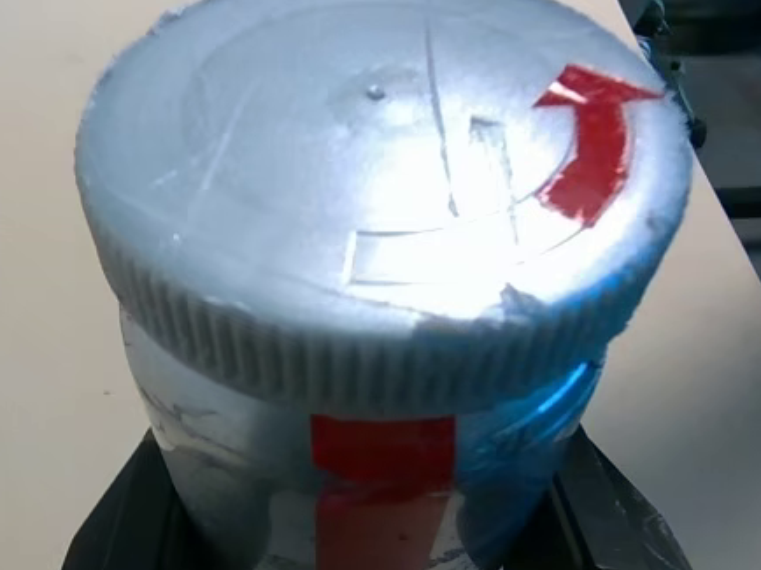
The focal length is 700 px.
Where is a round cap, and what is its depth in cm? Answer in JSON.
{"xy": [383, 192], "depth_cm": 5.8}
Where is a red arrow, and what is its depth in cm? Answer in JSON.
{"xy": [583, 192], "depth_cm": 5.8}
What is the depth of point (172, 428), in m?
0.074
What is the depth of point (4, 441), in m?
0.253
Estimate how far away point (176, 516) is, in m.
0.090
